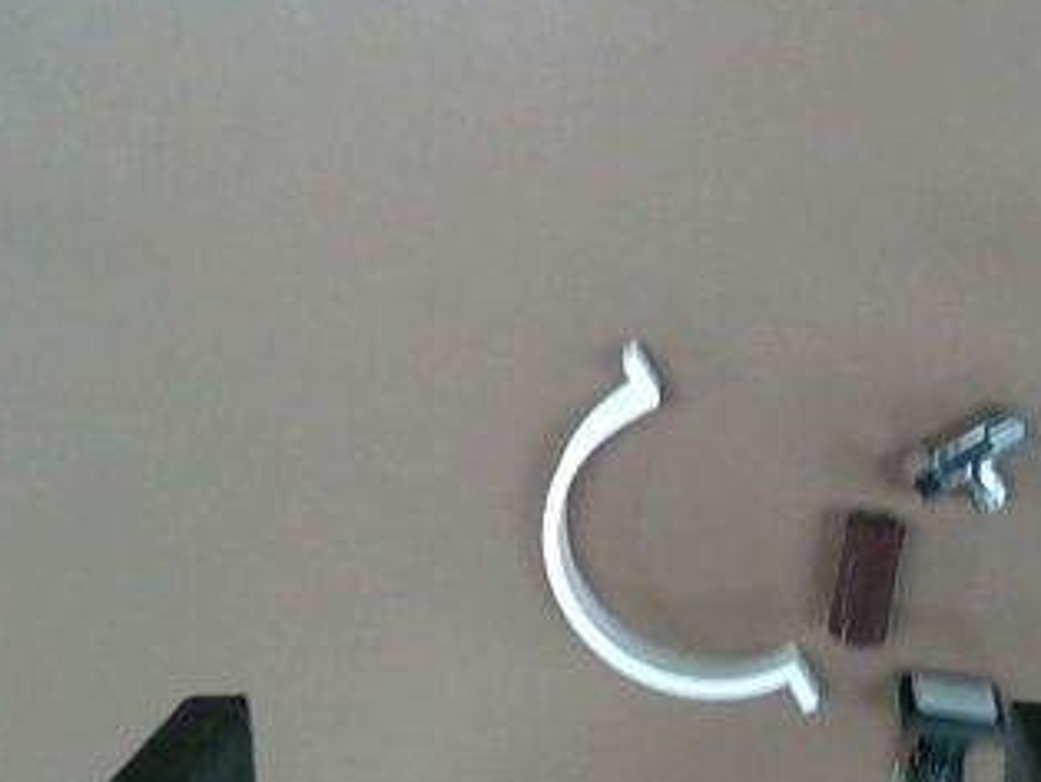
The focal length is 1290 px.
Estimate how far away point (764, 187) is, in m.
0.604
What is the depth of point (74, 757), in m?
0.674
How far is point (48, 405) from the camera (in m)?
0.637
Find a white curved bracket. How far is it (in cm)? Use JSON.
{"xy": [658, 670], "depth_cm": 63.3}
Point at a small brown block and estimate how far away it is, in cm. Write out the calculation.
Pixel: (873, 541)
Edges: (855, 645), (877, 514)
Size in the image = sqrt((877 - 855)^2 + (645 - 514)^2) = 133 px
Actual size ≈ 6.5 cm
Depth = focal length * actual size / size in the image = 1290 * 6.5 / 133 = 63.0 cm
